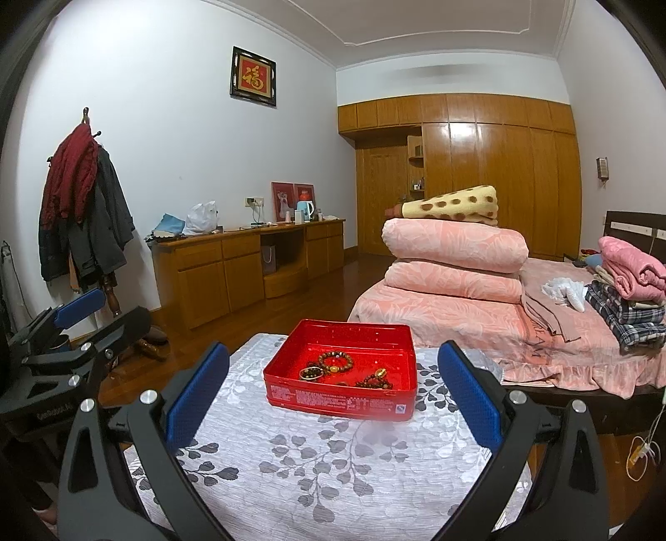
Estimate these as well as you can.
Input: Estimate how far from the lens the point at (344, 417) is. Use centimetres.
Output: About 36.2 centimetres.
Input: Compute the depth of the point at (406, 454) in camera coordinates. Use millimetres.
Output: About 278 millimetres.
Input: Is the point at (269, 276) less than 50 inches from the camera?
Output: No.
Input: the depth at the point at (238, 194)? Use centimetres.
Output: About 225.0 centimetres.
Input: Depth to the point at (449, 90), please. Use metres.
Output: About 2.575 metres.
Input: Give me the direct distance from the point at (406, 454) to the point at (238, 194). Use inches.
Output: About 95.7 inches.
